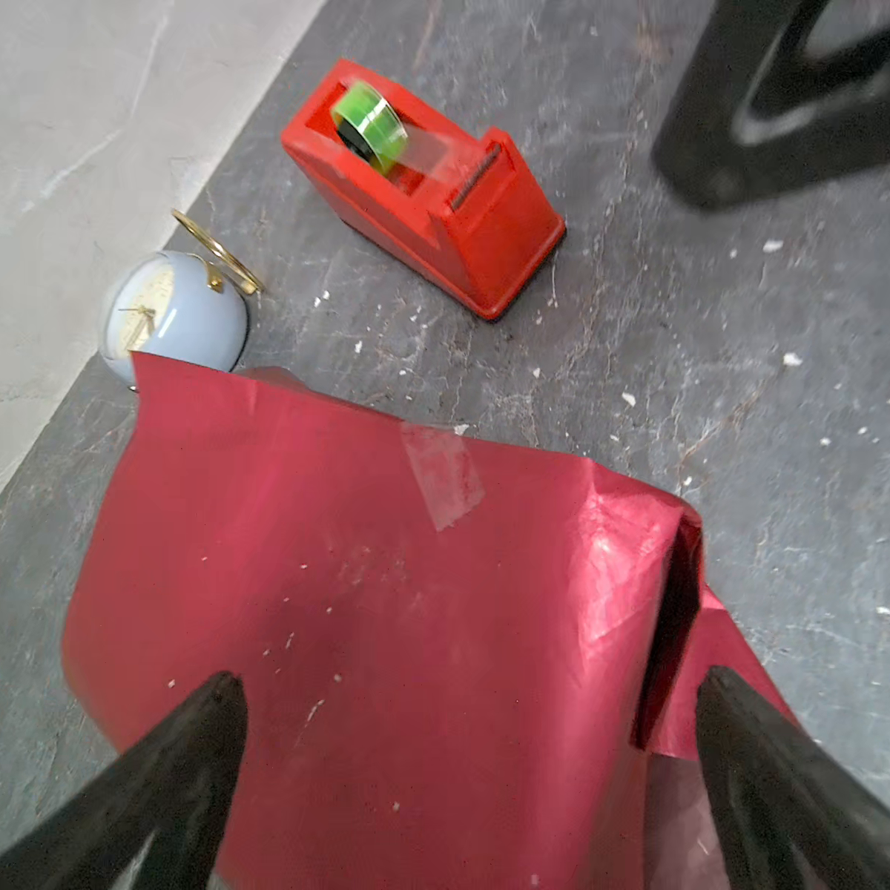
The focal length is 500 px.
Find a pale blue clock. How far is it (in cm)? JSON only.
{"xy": [175, 316], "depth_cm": 29.6}
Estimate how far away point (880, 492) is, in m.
0.169
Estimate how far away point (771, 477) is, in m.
0.184
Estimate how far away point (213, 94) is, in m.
0.448
